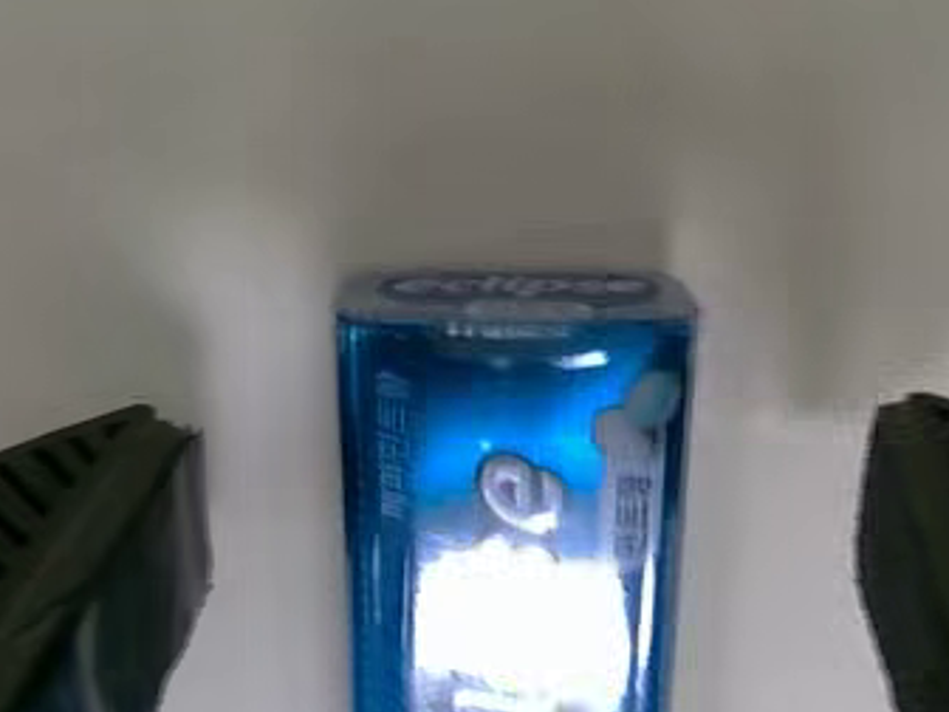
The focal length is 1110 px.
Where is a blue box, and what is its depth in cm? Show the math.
Pixel: (396, 524)
Edges: (348, 591), (676, 591)
Apparent span = 676 - 348 = 328 px
Physical span ≈ 3.5 cm
Distance from the camera = focal length · physical span / apparent span = 1110 · 3.5 / 328 = 11.8 cm
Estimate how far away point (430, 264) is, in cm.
13.0
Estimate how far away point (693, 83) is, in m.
0.13
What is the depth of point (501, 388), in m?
0.11
